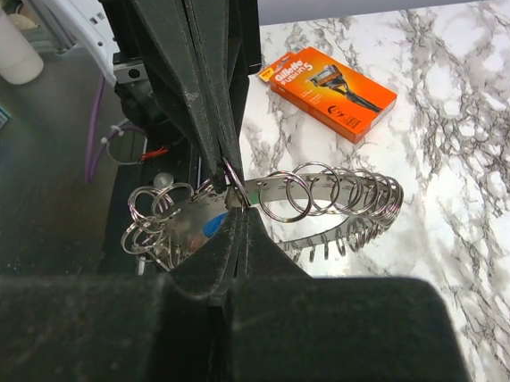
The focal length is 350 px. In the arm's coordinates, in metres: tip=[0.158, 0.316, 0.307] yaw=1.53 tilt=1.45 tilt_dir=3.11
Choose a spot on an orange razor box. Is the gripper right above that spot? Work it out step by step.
Orange razor box: pixel (332, 93)
Spot straight below the gripper: (276, 327)
Offset right in the image ~ 0.101 m
Offset up in the image ~ 0.327 m
Image right, in the arm's axes = (cos(yaw), sin(yaw)) = (cos(1.53), sin(1.53)) = (0.041, 0.999)
Image up, in the arm's axes = (-sin(yaw), cos(yaw)) = (-0.999, 0.041)
Move = offset right * image right + offset up * image up = 0.101 * (0.041, 0.999) + 0.327 * (-0.999, 0.041) = (-0.323, 0.114) m
Goal = tip + move = (0.158, 0.316) + (-0.323, 0.114) = (-0.165, 0.430) m
Length of the move = sqrt((-0.323)**2 + 0.114**2) = 0.343 m
Lined up (within 0.02 m)? 0.343 >= 0.02, so no
